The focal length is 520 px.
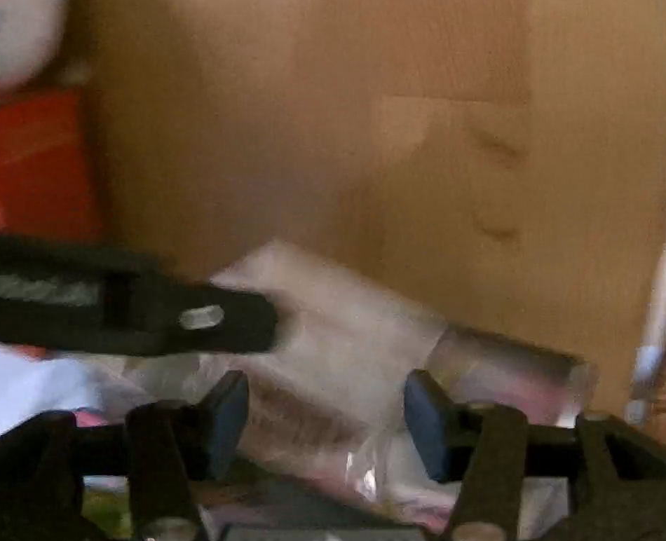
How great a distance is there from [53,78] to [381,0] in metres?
0.281

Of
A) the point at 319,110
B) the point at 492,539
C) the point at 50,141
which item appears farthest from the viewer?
the point at 50,141

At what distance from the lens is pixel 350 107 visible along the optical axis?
0.295 meters

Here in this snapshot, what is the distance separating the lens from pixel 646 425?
0.275 metres

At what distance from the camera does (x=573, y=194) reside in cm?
26.6

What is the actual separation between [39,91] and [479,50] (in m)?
0.299

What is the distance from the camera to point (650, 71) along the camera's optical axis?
21.5cm

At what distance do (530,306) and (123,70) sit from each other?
33.2 cm

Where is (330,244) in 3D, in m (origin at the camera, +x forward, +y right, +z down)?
(0.344, -0.002, -0.017)

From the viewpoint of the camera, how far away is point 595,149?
0.813ft

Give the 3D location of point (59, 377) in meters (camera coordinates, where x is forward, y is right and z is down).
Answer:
(0.334, -0.197, 0.078)

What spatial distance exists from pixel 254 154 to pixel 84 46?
18.0cm

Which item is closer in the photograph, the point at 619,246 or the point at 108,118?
the point at 619,246

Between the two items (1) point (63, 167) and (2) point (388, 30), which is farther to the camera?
(1) point (63, 167)

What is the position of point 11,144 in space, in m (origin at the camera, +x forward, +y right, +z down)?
(0.304, -0.222, -0.087)

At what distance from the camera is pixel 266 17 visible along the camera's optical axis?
29.0 centimetres

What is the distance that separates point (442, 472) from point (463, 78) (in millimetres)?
225

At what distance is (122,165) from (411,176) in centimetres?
23.0

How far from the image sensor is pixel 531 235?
289 mm

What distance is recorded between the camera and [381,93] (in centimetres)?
28.2

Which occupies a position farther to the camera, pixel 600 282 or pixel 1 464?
pixel 600 282

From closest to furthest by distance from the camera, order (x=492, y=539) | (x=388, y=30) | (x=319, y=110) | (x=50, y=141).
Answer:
(x=492, y=539), (x=388, y=30), (x=319, y=110), (x=50, y=141)

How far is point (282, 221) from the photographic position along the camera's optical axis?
0.350 m
